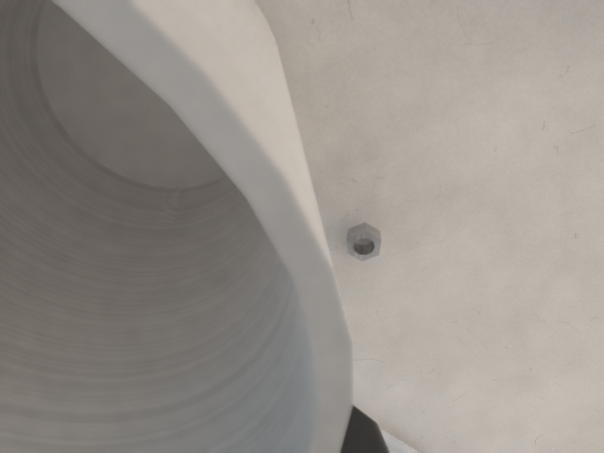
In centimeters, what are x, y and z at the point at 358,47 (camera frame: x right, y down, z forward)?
(1.4, -4.3, 11.4)

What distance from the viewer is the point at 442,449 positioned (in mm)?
204

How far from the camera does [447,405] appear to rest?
7.38 inches

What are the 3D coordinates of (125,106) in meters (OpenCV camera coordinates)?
(-0.045, -0.031, 0.121)

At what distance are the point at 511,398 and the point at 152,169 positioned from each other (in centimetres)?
15.7

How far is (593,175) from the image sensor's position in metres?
0.130

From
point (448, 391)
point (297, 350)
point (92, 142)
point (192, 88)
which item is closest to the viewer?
point (192, 88)

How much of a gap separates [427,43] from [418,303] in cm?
8.4

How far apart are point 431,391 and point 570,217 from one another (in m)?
0.085

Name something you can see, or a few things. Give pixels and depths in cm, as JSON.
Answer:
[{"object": "cup", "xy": [159, 238], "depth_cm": 11.8}, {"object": "nut", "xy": [365, 249], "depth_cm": 14.4}]

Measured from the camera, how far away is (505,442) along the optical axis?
19.9cm

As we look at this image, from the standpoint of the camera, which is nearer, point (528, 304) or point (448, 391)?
point (528, 304)

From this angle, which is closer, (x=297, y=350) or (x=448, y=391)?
(x=297, y=350)

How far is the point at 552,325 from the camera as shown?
0.528 feet

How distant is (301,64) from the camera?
4.60 inches

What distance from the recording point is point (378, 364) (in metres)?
0.176

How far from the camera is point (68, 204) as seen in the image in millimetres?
117

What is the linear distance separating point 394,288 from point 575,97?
0.245ft
